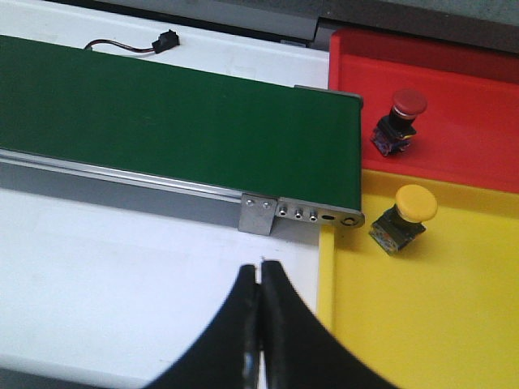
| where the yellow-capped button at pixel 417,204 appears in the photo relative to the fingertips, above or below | above |
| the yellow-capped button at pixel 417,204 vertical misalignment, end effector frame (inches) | 2.8 down |
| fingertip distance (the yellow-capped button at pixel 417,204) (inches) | 11.1 |
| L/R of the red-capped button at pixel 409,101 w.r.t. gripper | right |
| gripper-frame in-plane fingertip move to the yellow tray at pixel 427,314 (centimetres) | 15.7 right / 17.7 down |
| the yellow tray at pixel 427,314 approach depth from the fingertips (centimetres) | 21.8 |
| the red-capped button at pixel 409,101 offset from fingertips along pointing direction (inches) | 13.5 |
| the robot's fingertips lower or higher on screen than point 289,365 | higher |
